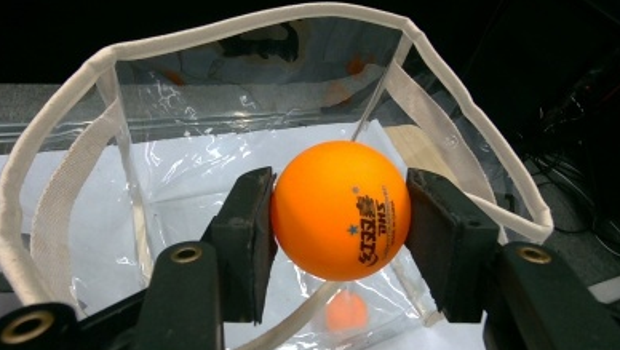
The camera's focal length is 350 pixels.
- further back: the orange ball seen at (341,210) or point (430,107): point (430,107)
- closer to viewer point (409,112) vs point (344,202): point (344,202)
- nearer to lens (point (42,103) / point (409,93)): point (409,93)
